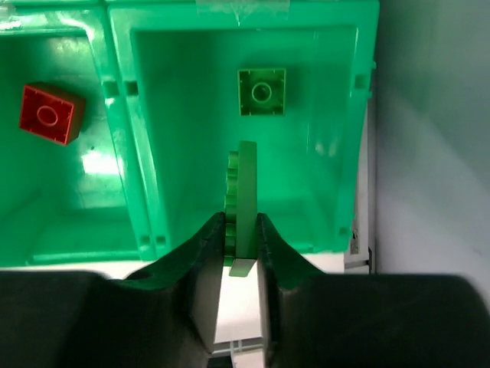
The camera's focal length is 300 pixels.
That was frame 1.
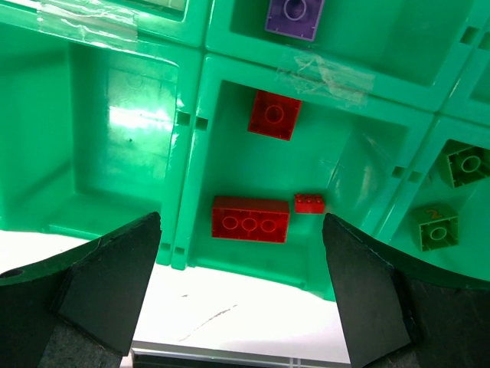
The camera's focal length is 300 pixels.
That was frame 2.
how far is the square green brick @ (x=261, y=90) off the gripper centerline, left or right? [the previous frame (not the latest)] Close to 1.1 cm to the right.
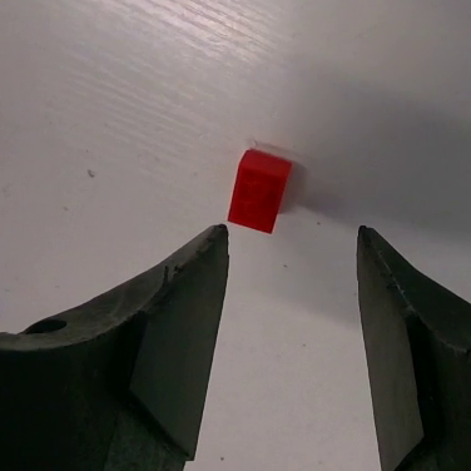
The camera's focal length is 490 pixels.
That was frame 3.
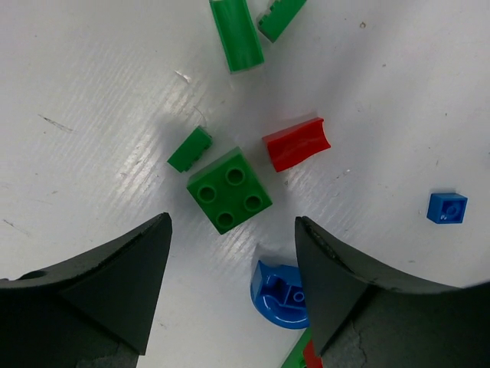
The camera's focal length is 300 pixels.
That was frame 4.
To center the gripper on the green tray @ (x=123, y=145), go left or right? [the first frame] Left, as far as I can tell.
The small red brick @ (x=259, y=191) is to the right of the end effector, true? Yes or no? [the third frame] No.
